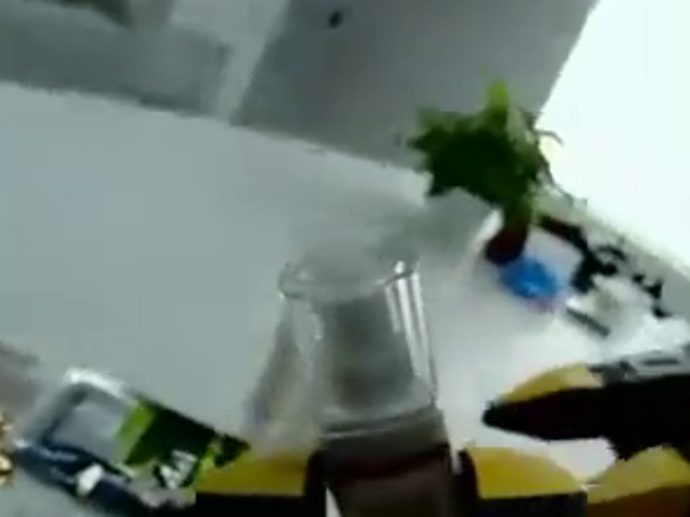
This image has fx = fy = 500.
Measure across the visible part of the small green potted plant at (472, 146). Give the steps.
Real span ~ 32.9 cm
Endpoints: (437, 109), (535, 212)
Apparent span = sqrt((535 - 437)**2 + (212 - 109)**2) = 142 px
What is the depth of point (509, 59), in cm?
251.2
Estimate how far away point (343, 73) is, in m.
3.148
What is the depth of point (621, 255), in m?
1.532
